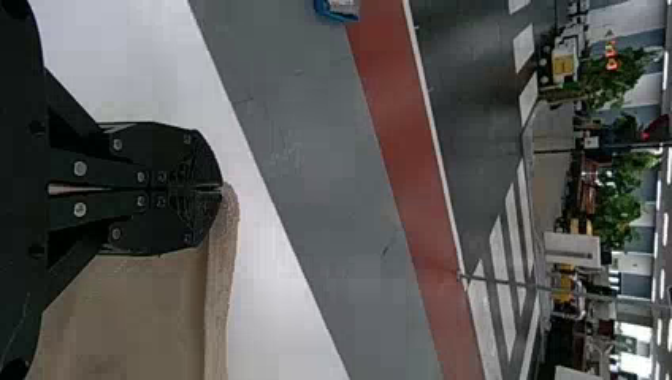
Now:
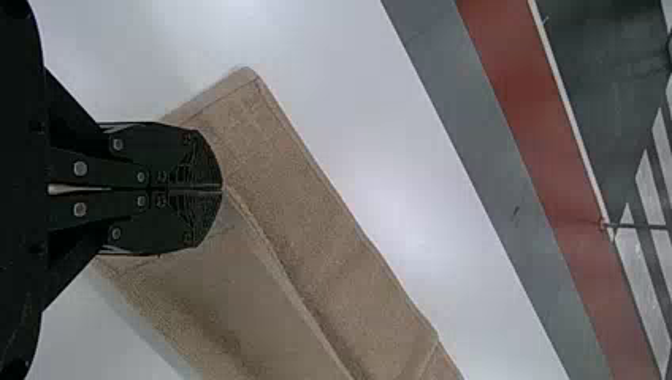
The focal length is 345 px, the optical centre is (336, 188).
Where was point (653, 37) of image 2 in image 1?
[512, 127]
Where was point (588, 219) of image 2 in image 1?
[447, 267]
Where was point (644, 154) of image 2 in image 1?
[497, 218]
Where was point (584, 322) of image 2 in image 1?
[434, 364]
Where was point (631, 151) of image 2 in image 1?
[488, 214]
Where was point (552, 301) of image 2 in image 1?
[408, 342]
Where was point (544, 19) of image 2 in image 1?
[429, 89]
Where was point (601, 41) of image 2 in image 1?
[473, 120]
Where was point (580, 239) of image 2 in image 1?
[439, 287]
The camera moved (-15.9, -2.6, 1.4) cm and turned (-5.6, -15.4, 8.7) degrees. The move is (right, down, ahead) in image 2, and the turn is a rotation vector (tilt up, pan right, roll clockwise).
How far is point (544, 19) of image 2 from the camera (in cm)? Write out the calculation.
In image 1: (429, 89)
Lens distortion: small
With the camera's turn undone = (429, 89) rotated by (5.6, 15.4, -8.7) degrees = (522, 14)
Parallax in x = 522 - 544 = -22 px
Pixels from centre = 522 - 336 = 186 px
Depth = (focal length * move right - pixels from centre * move ahead) / parallax = (345 * (-15.9) - 186 * 1.4) / (-22) = (-5485.5 - 260.4) / (-22) = -5745.9 / (-22) = 261.2 cm
